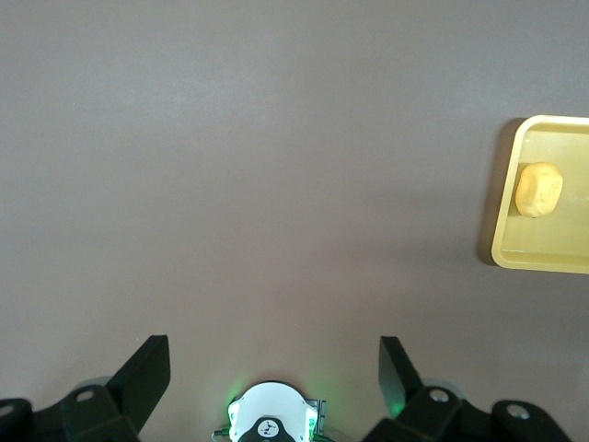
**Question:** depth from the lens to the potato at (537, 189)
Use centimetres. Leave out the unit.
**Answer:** 57.2

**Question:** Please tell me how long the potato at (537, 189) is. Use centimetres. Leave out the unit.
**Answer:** 8.9

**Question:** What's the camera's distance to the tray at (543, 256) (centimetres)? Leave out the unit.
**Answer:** 63.3

